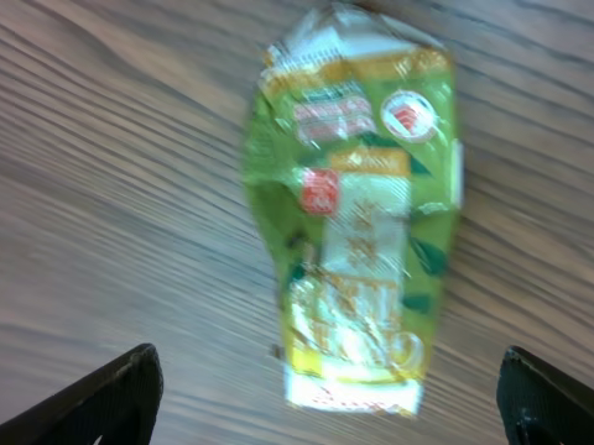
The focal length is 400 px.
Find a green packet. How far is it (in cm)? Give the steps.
Position in the image: (354, 156)
Opposite edges: (250, 203), (458, 213)
Span in pixels = sqrt((458 - 250)^2 + (213 - 203)^2) = 208 px
Real span: about 6.6 cm
Distance = focal length * real span / span in pixels = 400 * 6.6 / 208 = 12.7 cm
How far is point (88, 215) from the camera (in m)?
0.176
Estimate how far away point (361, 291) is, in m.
0.126
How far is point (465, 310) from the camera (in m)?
0.176
